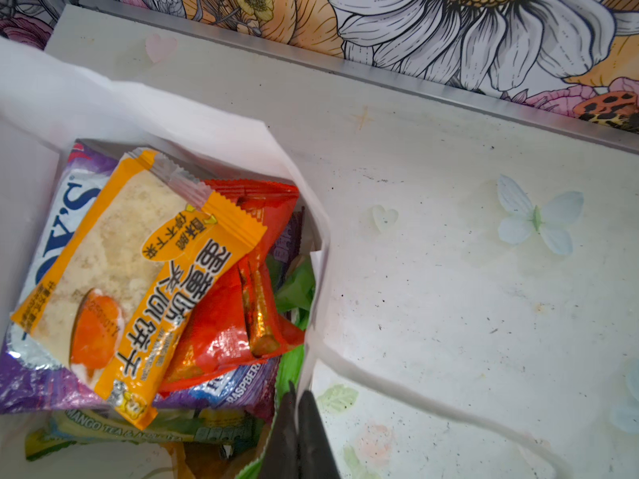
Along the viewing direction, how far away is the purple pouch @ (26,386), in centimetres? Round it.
Roughly 11 cm from the viewpoint.
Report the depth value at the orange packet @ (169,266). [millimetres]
Around 103 mm.
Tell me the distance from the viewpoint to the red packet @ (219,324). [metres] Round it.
About 0.11 m from the camera.
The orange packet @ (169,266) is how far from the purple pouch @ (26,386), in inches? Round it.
It comes to 3 in.
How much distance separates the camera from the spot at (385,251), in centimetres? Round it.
About 35 cm from the camera.
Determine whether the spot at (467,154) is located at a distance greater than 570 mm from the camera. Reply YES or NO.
NO.
